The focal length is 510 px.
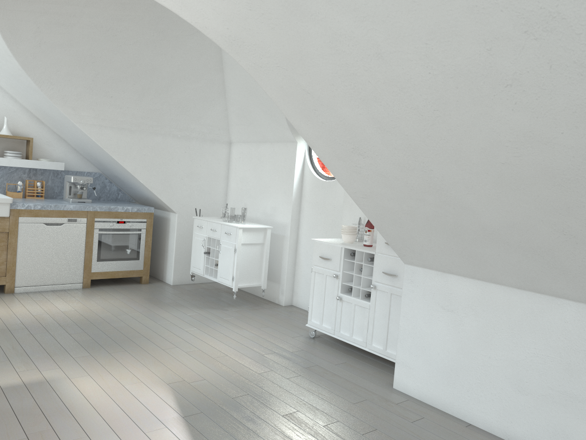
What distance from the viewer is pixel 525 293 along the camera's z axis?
117 inches

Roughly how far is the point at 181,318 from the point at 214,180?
2.21 meters

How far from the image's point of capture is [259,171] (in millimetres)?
6266

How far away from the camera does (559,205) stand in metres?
2.17

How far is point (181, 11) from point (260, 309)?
12.2ft

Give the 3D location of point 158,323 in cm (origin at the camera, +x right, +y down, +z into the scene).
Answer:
(-126, 111, 477)

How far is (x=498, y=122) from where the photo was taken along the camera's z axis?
1960 mm

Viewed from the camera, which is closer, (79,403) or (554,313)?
(554,313)

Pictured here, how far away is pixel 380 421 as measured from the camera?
3128mm

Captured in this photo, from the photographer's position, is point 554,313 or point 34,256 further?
point 34,256

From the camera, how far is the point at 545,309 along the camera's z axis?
9.44 feet

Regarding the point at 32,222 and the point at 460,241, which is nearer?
the point at 460,241

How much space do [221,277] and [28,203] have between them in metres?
2.20

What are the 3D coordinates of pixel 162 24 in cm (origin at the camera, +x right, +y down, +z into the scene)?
(-121, -167, 471)

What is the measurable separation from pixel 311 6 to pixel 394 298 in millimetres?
2579

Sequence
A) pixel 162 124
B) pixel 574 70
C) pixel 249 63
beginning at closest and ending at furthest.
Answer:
pixel 574 70 → pixel 249 63 → pixel 162 124

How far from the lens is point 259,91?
17.8ft

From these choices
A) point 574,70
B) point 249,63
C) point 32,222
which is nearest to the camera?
point 574,70

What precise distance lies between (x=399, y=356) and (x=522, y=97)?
2367 millimetres

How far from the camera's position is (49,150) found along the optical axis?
6.38 meters

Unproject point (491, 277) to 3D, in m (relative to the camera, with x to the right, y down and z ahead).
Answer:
(1.20, 0.44, 3.06)

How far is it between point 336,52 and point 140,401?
2385 mm

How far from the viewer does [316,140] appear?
2.87 m
